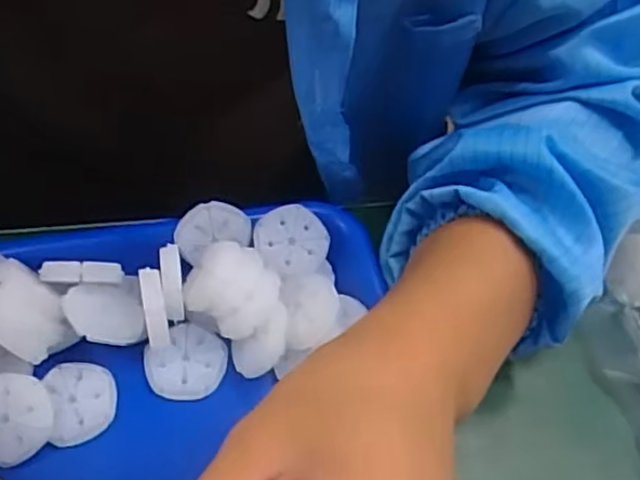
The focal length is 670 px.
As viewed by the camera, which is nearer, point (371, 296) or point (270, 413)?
point (270, 413)

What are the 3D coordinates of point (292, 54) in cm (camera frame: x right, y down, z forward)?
(-1.2, -8.1, 29.3)

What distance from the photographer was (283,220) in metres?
0.349

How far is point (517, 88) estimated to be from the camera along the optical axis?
1.141ft

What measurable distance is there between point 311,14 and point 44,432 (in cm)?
21.3

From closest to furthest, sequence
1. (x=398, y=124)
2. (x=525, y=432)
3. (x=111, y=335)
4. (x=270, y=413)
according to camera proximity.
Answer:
(x=270, y=413) → (x=111, y=335) → (x=525, y=432) → (x=398, y=124)

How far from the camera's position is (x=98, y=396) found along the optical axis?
309 millimetres

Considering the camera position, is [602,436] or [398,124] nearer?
[602,436]

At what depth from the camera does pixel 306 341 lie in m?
0.314

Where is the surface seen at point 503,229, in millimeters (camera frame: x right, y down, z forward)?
(79, -4, 296)

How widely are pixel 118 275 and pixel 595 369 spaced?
0.248 m

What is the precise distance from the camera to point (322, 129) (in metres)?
0.323

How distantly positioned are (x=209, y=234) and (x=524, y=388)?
0.587 ft

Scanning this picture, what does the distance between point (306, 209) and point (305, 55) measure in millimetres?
90

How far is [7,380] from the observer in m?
0.294

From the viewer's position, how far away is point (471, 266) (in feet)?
0.940

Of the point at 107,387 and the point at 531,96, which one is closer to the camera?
the point at 107,387

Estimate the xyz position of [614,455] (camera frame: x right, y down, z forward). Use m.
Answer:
(0.140, 0.103, 0.327)

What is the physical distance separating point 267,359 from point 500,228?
0.395 feet

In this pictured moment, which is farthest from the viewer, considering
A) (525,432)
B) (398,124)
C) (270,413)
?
(398,124)

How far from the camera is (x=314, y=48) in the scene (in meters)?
0.281

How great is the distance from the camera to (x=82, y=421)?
30.2 centimetres

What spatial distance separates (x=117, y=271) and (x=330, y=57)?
147 mm
